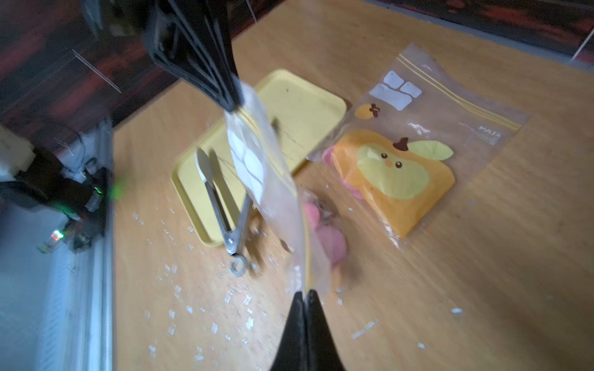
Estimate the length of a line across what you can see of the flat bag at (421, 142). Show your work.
True size ≈ 16.8 cm
Edges: (367, 92), (465, 183)
Size in pixels = √((465 - 367)² + (183 - 92)²) = 134 px
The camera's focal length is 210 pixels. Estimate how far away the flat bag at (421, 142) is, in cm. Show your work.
Distance = focal length × true size / size in pixels = 210 × 16.8 / 134 = 26.3 cm
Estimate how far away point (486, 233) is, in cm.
21.1
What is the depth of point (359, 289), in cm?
22.5
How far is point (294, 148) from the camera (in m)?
0.346
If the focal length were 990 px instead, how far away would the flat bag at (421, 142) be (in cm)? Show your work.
Distance = focal length × true size / size in pixels = 990 × 16.8 / 134 = 124.1 cm
